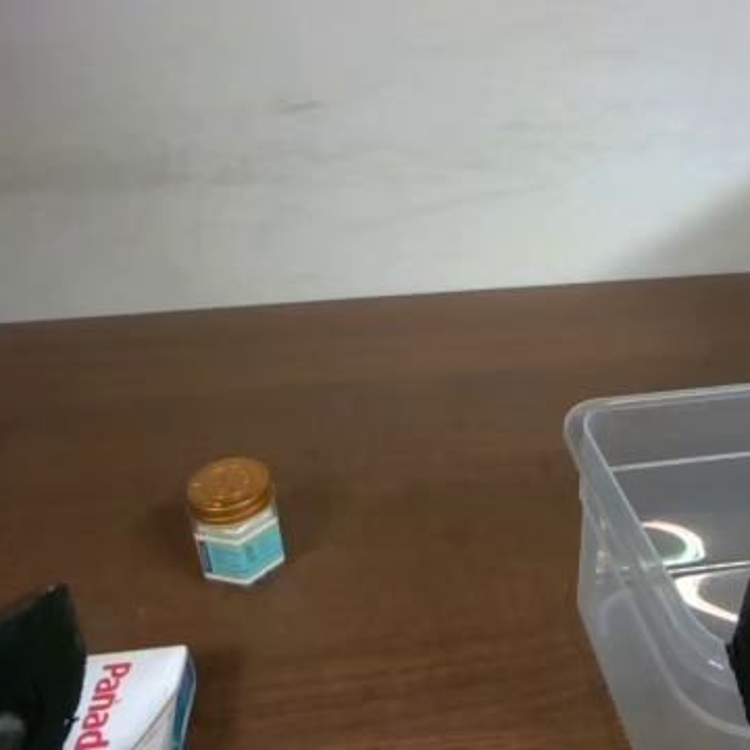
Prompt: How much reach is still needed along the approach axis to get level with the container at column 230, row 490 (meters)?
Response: 0.183 meters.

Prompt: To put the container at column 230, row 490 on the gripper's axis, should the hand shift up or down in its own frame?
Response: Down.

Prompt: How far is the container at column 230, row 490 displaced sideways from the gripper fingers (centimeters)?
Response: Left 8.3 centimeters.

